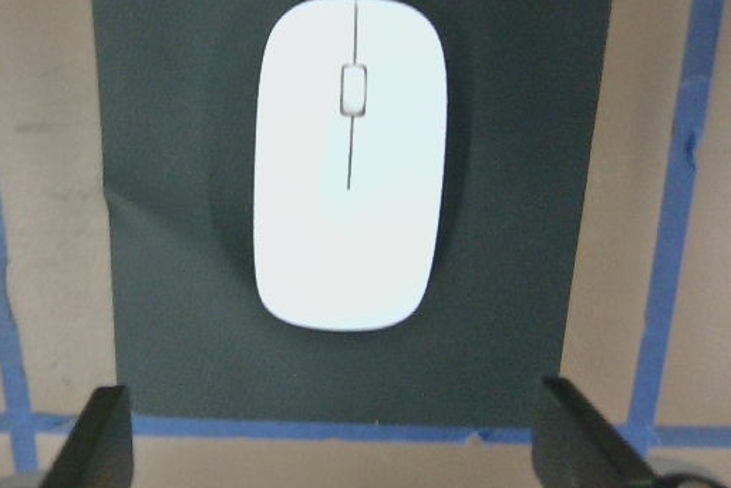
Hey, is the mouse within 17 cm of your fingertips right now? yes
